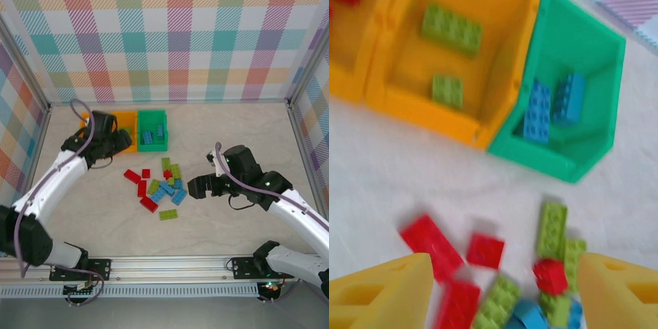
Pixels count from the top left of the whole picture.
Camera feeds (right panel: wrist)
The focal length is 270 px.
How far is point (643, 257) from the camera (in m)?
0.40
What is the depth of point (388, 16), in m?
0.20
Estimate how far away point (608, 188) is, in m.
0.39
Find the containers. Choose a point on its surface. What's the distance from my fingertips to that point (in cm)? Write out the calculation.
Where the fingertips would meet: pixel (504, 267), depth ≈ 9.3 cm
Containers: pixel (554, 161), depth ≈ 29.8 cm
Ahead = object depth - fingertip depth = 29.8 - 9.3 = 20.5 cm
Right of the fingertips ≈ 5.7 cm
Down from the fingertips ≈ -4.0 cm
Total distance = √(ahead² + right² + down²) = √(20.5² + 5.7² + (-4.0)²) = 21.7 cm
